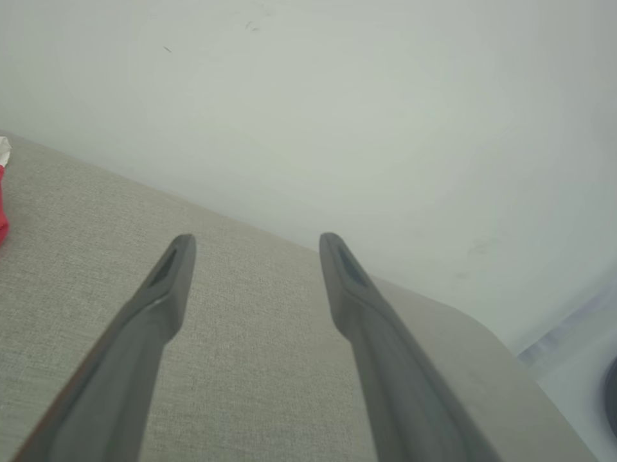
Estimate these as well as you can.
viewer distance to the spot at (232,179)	0.598 meters
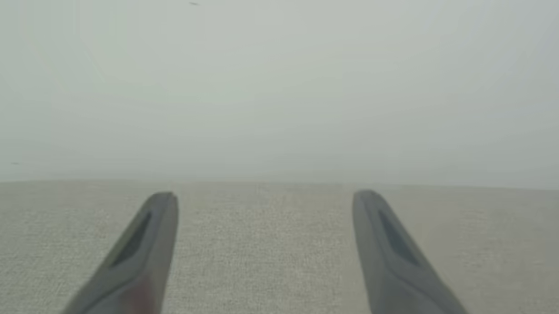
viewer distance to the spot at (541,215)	0.423 meters
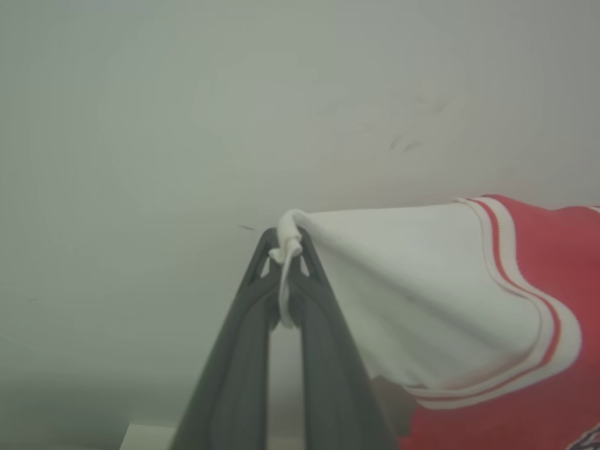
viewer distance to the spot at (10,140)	0.240 meters
